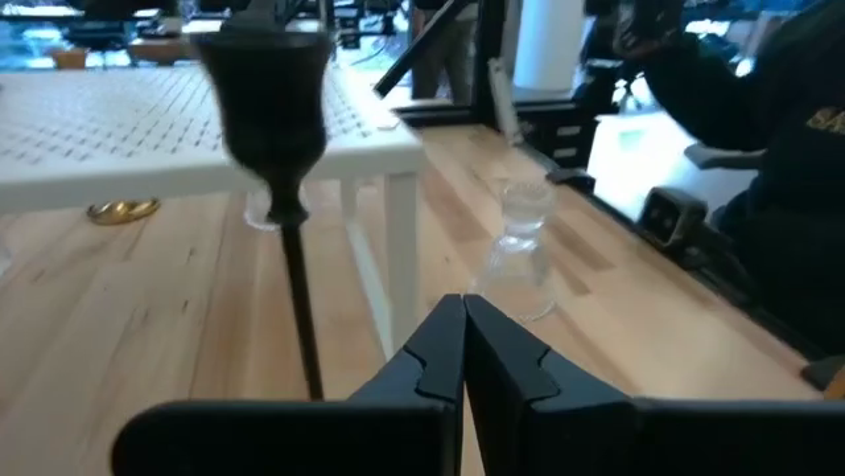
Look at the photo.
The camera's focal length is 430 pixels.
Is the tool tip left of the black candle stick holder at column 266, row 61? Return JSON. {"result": false}
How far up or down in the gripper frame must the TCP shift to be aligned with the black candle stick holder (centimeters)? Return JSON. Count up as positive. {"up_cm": 6.1}
